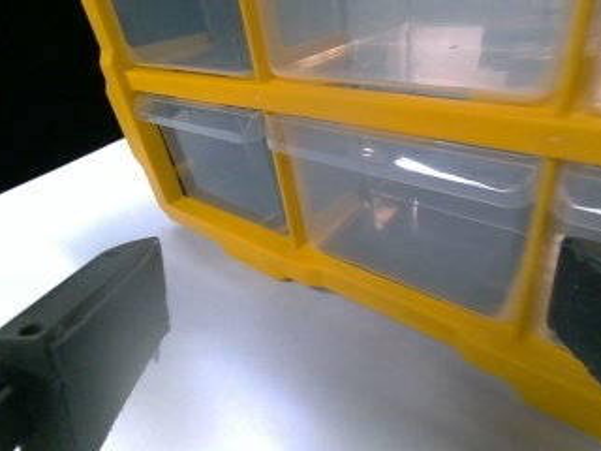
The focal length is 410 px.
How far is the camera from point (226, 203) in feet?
0.90

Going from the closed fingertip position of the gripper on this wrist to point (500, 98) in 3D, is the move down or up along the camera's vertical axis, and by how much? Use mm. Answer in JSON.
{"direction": "up", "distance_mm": 45}

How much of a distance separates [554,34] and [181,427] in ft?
0.67

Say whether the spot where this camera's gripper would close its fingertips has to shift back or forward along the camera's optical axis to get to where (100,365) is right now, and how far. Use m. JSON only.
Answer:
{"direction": "back", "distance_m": 0.040}

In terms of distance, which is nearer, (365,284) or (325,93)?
(325,93)

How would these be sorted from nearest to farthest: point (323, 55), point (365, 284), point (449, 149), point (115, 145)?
point (449, 149) → point (323, 55) → point (365, 284) → point (115, 145)

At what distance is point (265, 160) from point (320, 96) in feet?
0.21

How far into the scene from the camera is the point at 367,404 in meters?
0.18

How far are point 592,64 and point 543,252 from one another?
62mm

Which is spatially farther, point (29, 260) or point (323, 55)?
point (29, 260)

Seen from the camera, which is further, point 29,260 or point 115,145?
point 115,145

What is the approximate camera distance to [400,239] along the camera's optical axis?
18.5cm

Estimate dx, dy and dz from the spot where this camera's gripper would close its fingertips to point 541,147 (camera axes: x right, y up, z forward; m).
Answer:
(0.055, 0.029, 0.002)

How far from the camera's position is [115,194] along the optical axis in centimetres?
39.1

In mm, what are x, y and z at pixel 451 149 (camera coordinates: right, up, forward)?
(51, 26, 136)

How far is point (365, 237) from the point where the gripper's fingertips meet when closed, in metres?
0.09

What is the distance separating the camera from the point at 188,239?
30.9 cm

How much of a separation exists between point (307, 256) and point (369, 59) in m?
0.12

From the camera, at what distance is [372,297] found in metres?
0.20

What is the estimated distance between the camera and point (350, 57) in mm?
151

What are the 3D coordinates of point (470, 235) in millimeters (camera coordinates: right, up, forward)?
(67, -4, 157)

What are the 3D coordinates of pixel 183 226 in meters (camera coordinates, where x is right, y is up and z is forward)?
(-0.091, -0.001, 0.325)

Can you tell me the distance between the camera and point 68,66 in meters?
0.71

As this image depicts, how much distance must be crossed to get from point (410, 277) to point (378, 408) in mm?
60

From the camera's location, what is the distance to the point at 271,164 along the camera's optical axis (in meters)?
0.22

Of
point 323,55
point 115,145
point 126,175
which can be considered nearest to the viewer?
point 323,55
